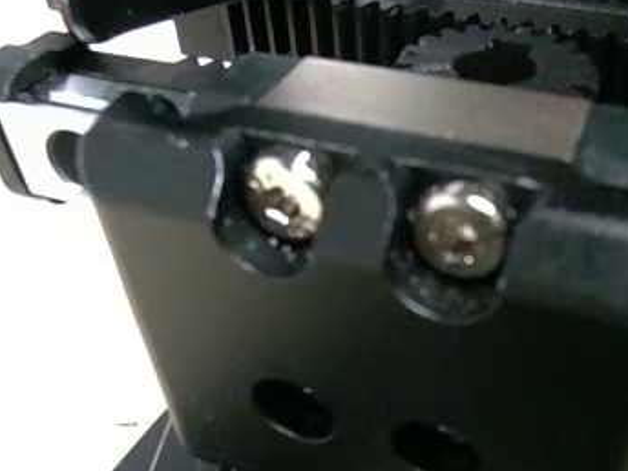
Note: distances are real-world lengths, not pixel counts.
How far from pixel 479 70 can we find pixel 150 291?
1.21 inches

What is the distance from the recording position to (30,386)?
113mm

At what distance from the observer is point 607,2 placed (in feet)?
0.210

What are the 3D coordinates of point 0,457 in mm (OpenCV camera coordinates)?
(-43, 31, 103)

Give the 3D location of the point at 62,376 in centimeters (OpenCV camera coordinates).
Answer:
(-3.8, 2.2, 11.3)

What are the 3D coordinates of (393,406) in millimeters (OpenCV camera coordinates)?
(5, 12, 49)

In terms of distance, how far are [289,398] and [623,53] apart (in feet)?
0.134

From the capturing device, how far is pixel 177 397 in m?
0.057

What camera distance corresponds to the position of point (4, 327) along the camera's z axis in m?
0.124

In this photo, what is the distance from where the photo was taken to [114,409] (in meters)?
0.108

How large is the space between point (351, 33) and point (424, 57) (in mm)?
14

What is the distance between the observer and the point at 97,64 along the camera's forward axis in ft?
0.215

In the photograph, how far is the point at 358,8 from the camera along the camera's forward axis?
0.224ft

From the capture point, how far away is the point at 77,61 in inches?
2.63

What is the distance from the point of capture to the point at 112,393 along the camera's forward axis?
11.0 centimetres
